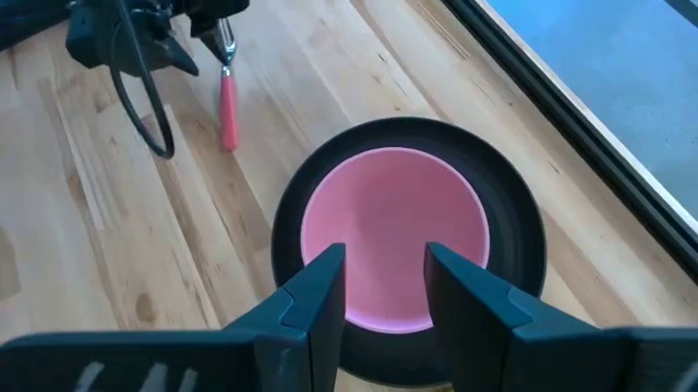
### The gripper needs to line up with the dark plate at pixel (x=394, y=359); what side-to-side move does that take?
2.6 centimeters right.

### The pink bowl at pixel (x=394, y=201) right of the gripper?
Yes.

### How far away does the pink bowl sit from the point where this was shot?
34.6 centimeters.

